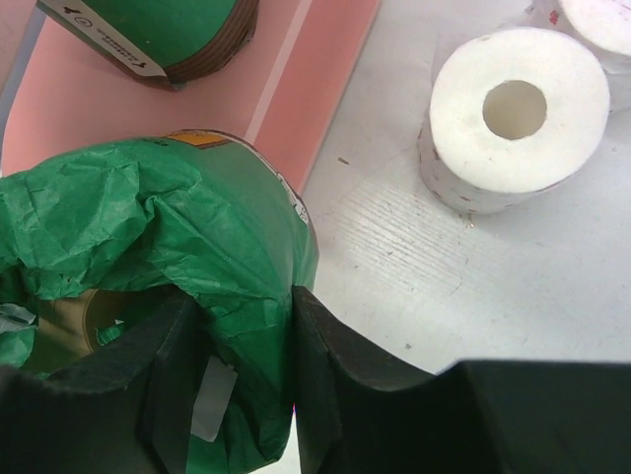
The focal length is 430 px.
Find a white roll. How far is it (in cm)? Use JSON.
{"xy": [512, 133], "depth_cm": 28.7}
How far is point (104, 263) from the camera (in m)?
0.101
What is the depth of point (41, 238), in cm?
9.5
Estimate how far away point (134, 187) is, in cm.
10.0
